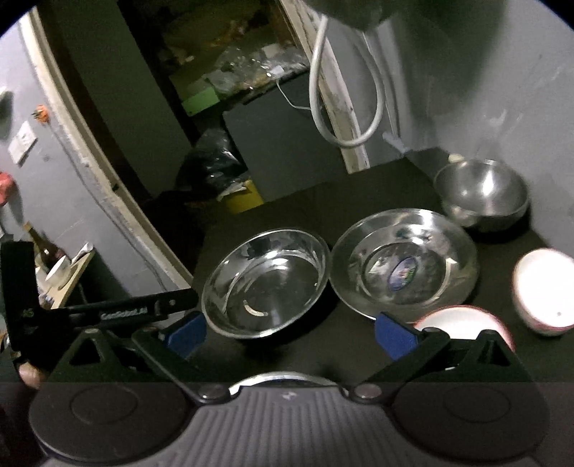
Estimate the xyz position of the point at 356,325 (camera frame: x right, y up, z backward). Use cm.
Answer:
(6.3, -7.4, -24.6)

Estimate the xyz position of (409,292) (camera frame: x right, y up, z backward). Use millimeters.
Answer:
(119, -44, -248)

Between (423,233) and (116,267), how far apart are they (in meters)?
1.013

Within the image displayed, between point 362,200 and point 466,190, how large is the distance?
0.158m

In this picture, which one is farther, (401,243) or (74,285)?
(74,285)

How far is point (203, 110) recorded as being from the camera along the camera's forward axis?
1634 mm

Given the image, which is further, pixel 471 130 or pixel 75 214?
pixel 75 214

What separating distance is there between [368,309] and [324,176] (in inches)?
37.95

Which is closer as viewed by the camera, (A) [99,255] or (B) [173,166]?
(A) [99,255]

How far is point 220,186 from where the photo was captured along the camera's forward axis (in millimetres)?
1603

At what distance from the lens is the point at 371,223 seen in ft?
0.999

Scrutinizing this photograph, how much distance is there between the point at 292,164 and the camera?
42.75 inches

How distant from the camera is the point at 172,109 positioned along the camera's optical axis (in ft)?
5.191

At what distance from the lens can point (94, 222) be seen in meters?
0.739

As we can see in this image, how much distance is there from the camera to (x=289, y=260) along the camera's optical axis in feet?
1.146

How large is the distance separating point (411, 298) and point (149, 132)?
5.942 feet

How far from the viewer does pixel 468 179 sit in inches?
10.90

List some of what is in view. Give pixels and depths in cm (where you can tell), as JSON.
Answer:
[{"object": "steel bowl", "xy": [481, 194], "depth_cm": 26.7}, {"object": "large plate", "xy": [283, 377]}, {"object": "table", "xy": [341, 201], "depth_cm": 40.7}, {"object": "grey wall", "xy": [502, 108]}, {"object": "stickered steel plate", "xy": [404, 266], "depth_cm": 27.2}, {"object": "white hose", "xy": [376, 120], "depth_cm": 55.0}]
